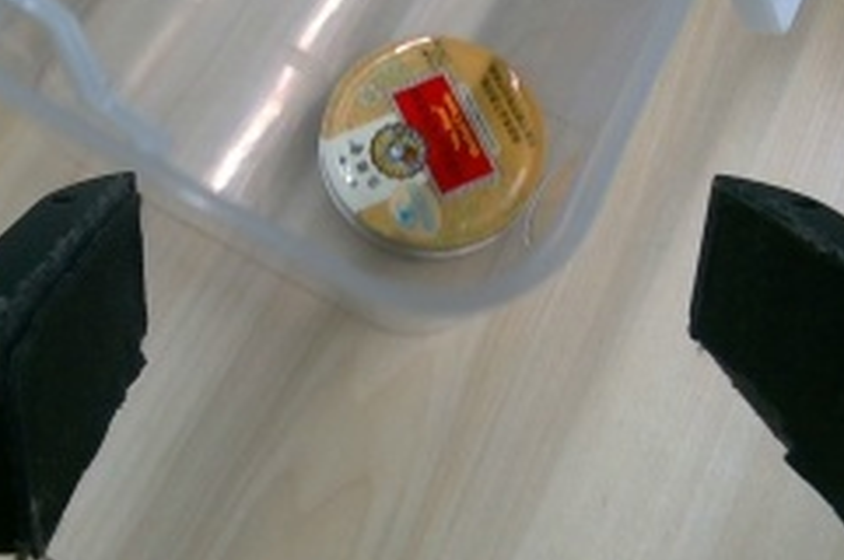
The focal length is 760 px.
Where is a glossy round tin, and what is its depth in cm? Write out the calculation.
Position in the image: (436, 141)
Opposite edges: (320, 147), (544, 147)
Apparent size = 544 - 320 = 224 px
Real size: about 6.9 cm
Depth = focal length * real size / apparent size = 760 * 6.9 / 224 = 23.4 cm
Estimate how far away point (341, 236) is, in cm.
25.4
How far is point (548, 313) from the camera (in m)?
0.245
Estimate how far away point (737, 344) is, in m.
0.093
